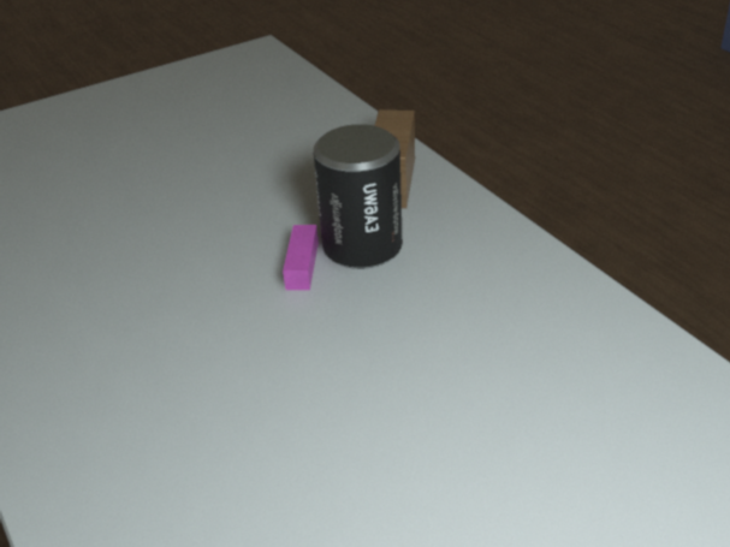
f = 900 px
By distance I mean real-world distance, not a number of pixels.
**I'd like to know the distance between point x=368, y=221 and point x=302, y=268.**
7 centimetres

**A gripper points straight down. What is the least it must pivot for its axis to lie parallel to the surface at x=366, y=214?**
0 deg

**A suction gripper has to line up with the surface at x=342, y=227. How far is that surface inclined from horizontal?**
90 deg

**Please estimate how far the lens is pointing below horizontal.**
38 deg

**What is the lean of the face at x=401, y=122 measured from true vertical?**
90 deg

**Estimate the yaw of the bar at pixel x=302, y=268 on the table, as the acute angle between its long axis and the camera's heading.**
6 deg

